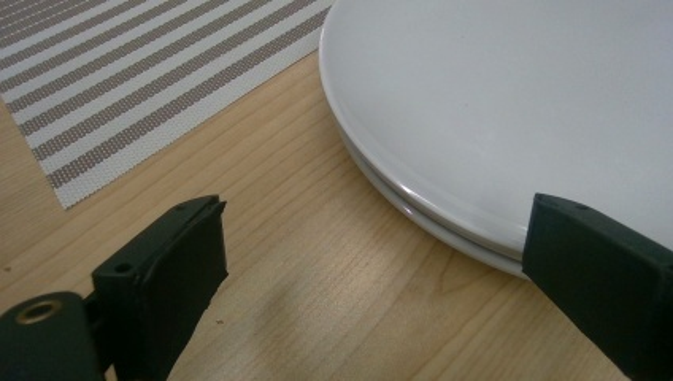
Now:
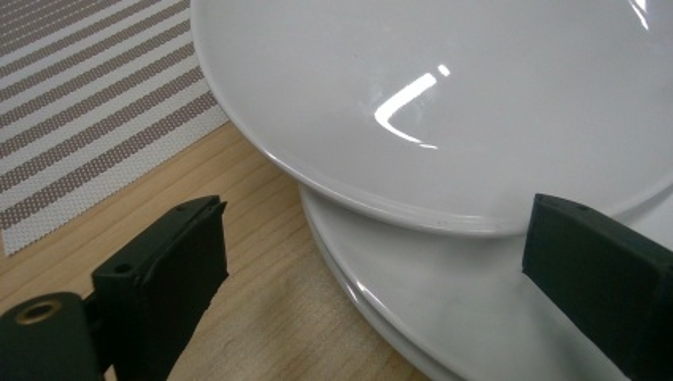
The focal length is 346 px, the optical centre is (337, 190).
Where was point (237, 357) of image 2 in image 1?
[296, 271]
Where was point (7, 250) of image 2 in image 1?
[63, 203]
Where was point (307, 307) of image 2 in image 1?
[350, 227]
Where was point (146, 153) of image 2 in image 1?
[182, 117]
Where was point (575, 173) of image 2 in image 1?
[558, 108]
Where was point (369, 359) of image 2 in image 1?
[409, 261]
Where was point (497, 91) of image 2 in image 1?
[489, 50]
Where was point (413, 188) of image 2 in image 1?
[433, 121]
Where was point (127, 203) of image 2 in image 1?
[172, 160]
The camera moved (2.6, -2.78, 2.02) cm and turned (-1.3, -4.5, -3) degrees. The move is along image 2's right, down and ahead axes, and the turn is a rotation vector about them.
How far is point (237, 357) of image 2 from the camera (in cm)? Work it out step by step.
Match in image 1: (296, 271)
Lens distortion: small
Corrected for the turn = (296, 271) rotated by (1.3, 4.5, 3) degrees = (320, 261)
Parallax in y = 261 − 357 = -96 px
Pixels from centre = 261 − 190 = 71 px
Depth = (focal length × move down − pixels from centre × move ahead) / parallax = (346 × (-2.78) − 71 × 2.02) / (-96) = (-961.88 − 143.42) / (-96) = -1105.3 / (-96) = 11.5 cm
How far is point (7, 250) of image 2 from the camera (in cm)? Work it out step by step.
Match in image 1: (63, 203)
Lens distortion: small
Corrected for the turn = (63, 203) rotated by (1.3, 4.5, 3) degrees = (105, 182)
Parallax in x = 105 − 7 = 98 px
Pixels from centre = 105 − 337 = -232 px
Depth = (focal length × move right − pixels from centre × move ahead) / parallax = (346 × 2.6 − (-232) × 2.02) / 98 = (899.6 − (-468.64)) / 98 = 1368.24 / 98 = 14.0 cm
